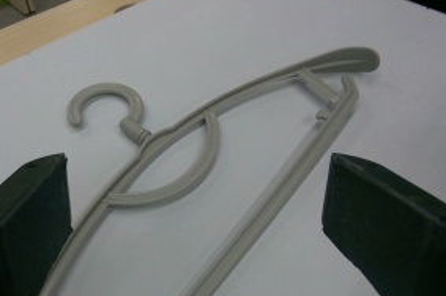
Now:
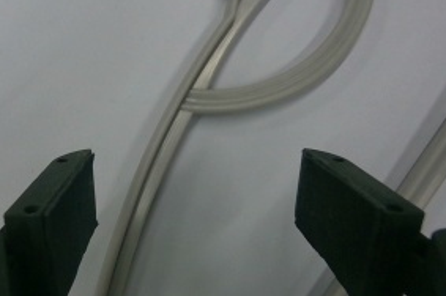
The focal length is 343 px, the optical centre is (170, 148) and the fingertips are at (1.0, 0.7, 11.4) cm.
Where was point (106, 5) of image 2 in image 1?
[74, 148]
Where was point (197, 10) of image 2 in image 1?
[123, 154]
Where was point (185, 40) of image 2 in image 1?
[112, 167]
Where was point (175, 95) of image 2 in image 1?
[100, 193]
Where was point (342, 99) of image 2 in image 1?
[198, 204]
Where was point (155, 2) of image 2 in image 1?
[100, 148]
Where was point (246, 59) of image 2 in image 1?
[146, 179]
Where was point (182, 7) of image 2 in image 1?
[114, 151]
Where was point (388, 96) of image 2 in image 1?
[223, 205]
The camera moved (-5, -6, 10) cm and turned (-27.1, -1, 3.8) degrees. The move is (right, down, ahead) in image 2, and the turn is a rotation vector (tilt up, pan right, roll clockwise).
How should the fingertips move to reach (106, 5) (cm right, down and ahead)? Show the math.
Same point in image 1: (74, 148)
Lens distortion: small
Without the rotation = (74, 148) rotated by (27.1, 1, -3.8) degrees = (64, -19)
Parallax in x = 64 - 106 = -42 px
Pixels from centre = 64 - 170 = -106 px
Depth = (focal length * move right - pixels from centre * move ahead) / parallax = (343 * (-5) - (-106) * 10) / (-42) = (-1715 - (-1060)) / (-42) = -655 / (-42) = 15.6 cm
Right of the camera = (x - centre x) * depth / focal length = (106 - 170) * 15.6 / 343 = -2.9 cm
Down from the camera = (y - centre y) * depth / focal length = (5 - 148) * 15.6 / 343 = -6.5 cm
Offset = (right, down, depth) - fingertips = (-2.9, -6.5, 15.6) - (1.0, 0.7, 11.4) = (-3.9, -7.2, 4.2) cm
Between the fingers? no
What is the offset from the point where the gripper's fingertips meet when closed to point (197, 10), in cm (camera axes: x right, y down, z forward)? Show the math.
Same point in image 1: (123, 154)
Lens distortion: small
Without the rotation = (123, 154) rotated by (27.1, 1, -3.8) degrees = (119, -16)
Parallax in x = 119 - 197 = -78 px
Pixels from centre = 119 - 170 = -51 px
Depth = (focal length * move right - pixels from centre * move ahead) / parallax = (343 * (-5) - (-51) * 10) / (-78) = (-1715 - (-510)) / (-78) = -1205 / (-78) = 15.4 cm
Right of the camera = (x - centre x) * depth / focal length = (197 - 170) * 15.4 / 343 = 1.2 cm
Down from the camera = (y - centre y) * depth / focal length = (10 - 148) * 15.4 / 343 = -6.2 cm
Offset = (right, down, depth) - fingertips = (1.2, -6.2, 15.4) - (1.0, 0.7, 11.4) = (0.2, -6.9, 4.0) cm
Between the fingers? no
